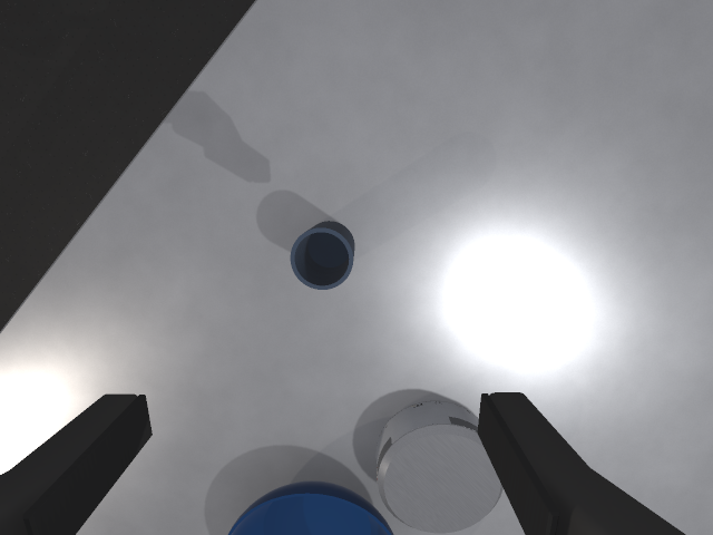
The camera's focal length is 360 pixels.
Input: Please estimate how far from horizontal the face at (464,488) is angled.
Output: 0°.
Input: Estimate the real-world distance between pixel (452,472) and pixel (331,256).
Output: 16.2 cm.
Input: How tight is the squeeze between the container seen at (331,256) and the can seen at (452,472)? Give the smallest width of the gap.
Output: 11.2 cm.
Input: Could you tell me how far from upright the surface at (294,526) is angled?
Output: 90°.
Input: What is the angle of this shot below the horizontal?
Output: 78°.
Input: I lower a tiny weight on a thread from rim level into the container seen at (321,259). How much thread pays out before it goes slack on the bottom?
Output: 4.5 cm.
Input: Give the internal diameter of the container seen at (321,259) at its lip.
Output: 2.9 cm.
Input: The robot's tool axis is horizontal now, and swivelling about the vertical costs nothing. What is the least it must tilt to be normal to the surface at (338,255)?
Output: 89°.
